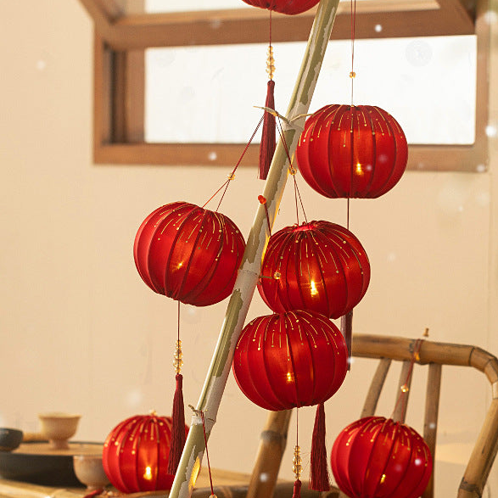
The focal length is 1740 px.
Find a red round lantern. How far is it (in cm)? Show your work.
Pixel: (314, 270)
Edges: (260, 271), (370, 268)
Span in pixels = sqrt((370 - 260)^2 + (271 - 268)^2) = 110 px
Physical span: about 15.5 cm
Distance from the camera = focal length * physical span / span in pixels = 1740 * 15.5 / 110 = 245.2 cm
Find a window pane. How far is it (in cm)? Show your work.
Pixel: (381, 82)
Edges: (146, 94), (472, 82)
Span in pixels = sqrt((472 - 146)^2 + (94 - 82)^2) = 326 px
Physical span: about 69.9 cm
Distance from the camera = focal length * physical span / span in pixels = 1740 * 69.9 / 326 = 373.1 cm
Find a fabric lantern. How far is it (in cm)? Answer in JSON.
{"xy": [293, 383], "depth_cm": 241.0}
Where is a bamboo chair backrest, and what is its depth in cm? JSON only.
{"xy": [429, 434], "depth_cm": 306.7}
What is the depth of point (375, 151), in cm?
255.8
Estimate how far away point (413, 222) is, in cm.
358.5
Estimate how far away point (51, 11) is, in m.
4.422
